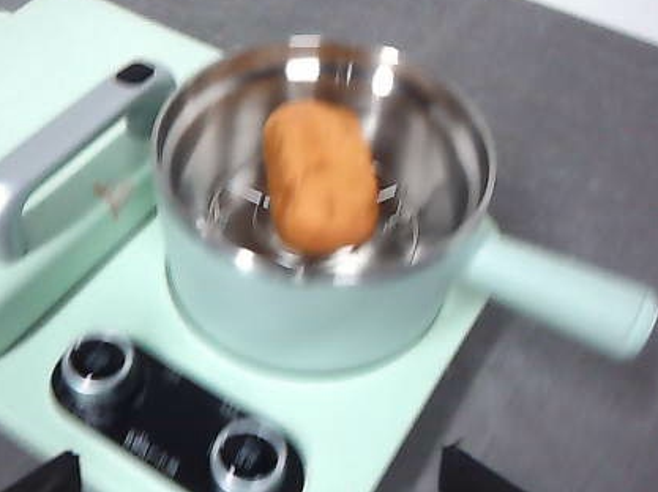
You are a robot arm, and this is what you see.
Q: How wide do my fingers need to spread to hold the orange-brown potato?
[a] 5.2 cm
[b] 1.7 cm
[c] 9.1 cm
[d] 2.9 cm
A: a
Q: How far into the scene is the knob @ column 250, row 447, counting from the camera?
[a] 7.6 cm
[b] 15.4 cm
[c] 31.2 cm
[d] 63.0 cm
A: c
